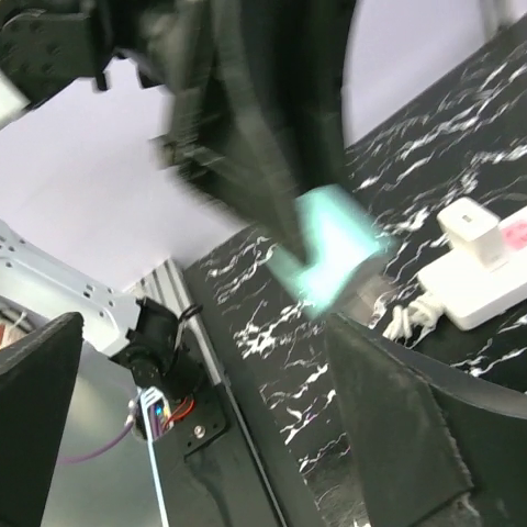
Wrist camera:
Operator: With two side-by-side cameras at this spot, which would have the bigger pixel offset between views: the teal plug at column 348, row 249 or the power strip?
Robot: the teal plug
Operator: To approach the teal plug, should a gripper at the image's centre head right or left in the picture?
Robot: right
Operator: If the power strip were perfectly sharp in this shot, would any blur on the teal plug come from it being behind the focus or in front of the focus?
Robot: in front of the focus
